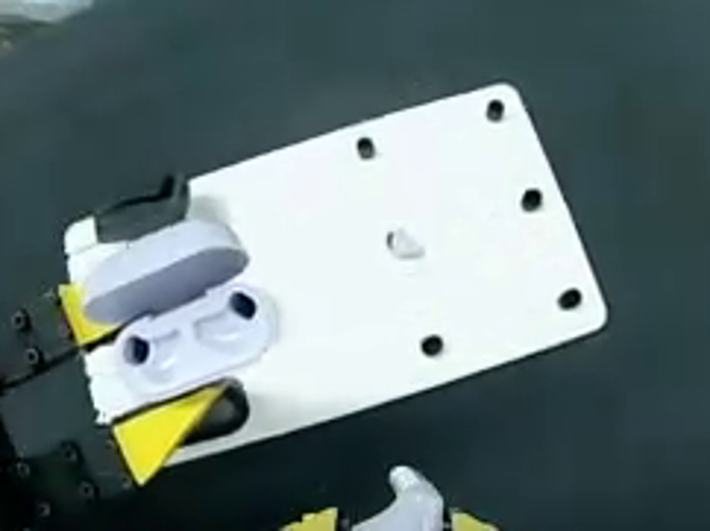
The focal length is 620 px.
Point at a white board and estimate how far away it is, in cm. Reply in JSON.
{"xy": [415, 242], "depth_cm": 31.7}
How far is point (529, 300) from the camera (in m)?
0.336
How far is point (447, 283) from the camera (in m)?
0.340
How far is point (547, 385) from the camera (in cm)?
33.4
